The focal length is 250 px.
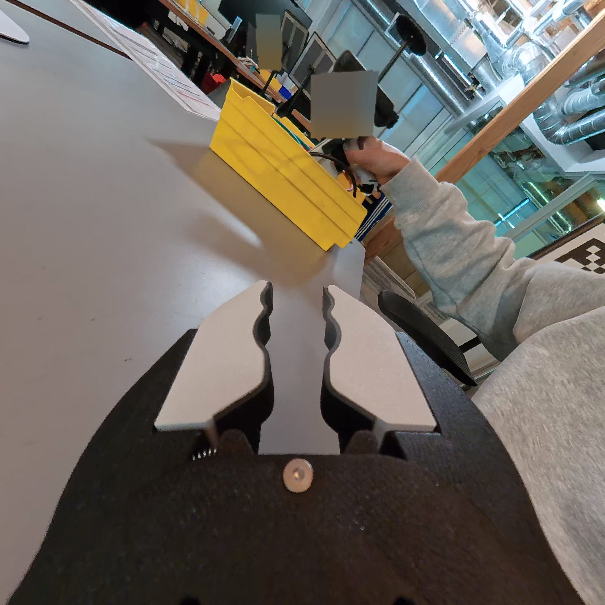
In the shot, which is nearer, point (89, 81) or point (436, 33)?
point (89, 81)

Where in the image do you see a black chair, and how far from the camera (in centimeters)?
(425, 334), 43.7 centimeters

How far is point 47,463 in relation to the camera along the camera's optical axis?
97 millimetres

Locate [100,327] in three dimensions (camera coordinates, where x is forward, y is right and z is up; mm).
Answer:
(140, -111, -14)

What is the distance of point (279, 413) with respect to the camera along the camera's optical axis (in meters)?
0.180

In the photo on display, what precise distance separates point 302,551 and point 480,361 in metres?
2.787

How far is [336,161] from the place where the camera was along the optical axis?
1.394 ft

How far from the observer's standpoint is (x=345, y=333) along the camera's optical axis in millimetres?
91

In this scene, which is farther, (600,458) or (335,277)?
(335,277)

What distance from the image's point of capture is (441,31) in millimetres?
3777

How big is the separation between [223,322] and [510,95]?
4714mm

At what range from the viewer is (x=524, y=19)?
272.5 centimetres

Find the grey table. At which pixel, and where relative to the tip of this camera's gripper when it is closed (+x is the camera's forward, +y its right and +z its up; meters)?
[98, 212], offset (0.045, -0.151, 0.058)

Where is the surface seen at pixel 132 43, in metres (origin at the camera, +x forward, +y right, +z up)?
(0.523, -0.349, 0.534)

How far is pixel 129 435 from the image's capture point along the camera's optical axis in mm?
61

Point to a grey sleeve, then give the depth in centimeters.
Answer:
[452, 229], 43.7 centimeters

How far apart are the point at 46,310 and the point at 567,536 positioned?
374mm

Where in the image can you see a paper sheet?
(164, 72)

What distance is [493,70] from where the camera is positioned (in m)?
3.792

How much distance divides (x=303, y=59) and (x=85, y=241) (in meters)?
2.505

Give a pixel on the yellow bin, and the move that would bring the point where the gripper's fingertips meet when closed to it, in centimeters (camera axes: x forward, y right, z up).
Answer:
[278, 176], offset (27.7, -3.9, 19.9)

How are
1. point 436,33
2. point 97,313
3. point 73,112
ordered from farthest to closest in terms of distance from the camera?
point 436,33 > point 73,112 > point 97,313
